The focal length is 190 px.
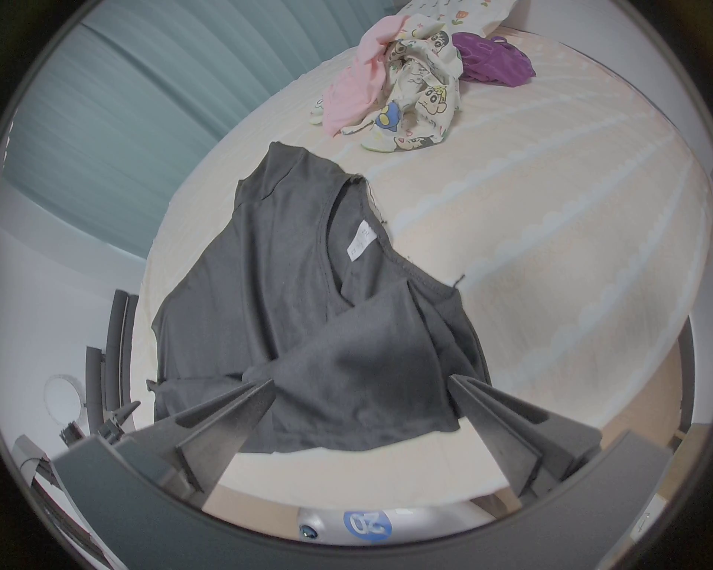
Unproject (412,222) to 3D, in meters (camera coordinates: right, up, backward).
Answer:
(0.051, 0.057, -0.166)

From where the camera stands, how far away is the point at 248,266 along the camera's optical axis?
0.225 meters

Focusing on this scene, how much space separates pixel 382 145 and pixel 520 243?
180 mm

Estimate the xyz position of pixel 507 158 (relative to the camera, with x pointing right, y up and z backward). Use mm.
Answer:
(155, 130, -143)

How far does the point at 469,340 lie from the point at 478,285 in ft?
0.136

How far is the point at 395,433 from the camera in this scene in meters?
0.110

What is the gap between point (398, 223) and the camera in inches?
6.74

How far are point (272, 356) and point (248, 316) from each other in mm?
55

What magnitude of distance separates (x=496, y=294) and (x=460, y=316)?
0.107 feet

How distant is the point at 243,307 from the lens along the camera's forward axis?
20.8cm

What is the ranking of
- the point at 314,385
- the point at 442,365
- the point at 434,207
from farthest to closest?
the point at 434,207 > the point at 314,385 > the point at 442,365

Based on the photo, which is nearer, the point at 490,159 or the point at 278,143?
the point at 490,159

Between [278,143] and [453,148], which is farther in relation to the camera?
[278,143]

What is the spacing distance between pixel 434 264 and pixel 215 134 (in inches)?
67.45

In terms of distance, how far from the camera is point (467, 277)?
0.133m

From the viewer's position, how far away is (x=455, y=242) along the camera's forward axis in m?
0.145

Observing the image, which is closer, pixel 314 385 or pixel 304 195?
pixel 314 385

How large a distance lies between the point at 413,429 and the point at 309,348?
0.097 meters

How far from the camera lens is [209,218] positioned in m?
0.380

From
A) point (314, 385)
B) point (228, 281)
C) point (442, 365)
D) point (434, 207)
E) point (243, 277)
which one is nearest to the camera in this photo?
point (442, 365)

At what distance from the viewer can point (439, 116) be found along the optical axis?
158mm

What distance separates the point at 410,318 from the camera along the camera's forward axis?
0.121m

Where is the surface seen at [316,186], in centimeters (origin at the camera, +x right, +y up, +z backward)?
(-5.0, 12.5, -22.5)
